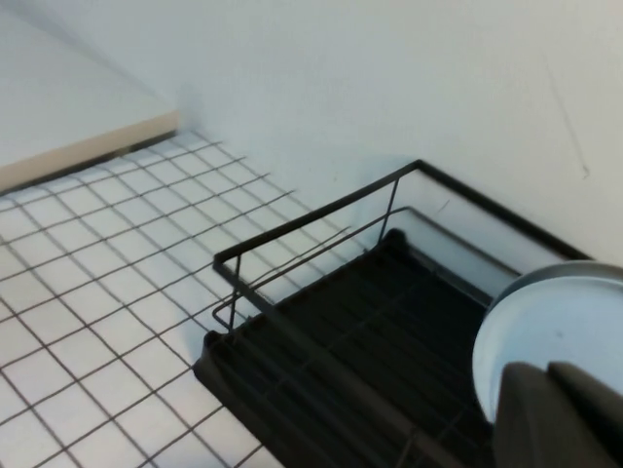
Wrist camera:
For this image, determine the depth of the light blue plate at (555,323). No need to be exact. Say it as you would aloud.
eighteen inches
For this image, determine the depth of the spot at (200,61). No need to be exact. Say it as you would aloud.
thirty-two inches
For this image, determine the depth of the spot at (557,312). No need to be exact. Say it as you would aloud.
eighteen inches
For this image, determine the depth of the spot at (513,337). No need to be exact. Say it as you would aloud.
nineteen inches
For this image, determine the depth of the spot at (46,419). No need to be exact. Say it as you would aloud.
nineteen inches
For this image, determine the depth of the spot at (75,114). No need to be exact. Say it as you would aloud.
thirty-two inches
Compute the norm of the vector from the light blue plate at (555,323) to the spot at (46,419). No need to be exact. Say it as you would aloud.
sixteen inches
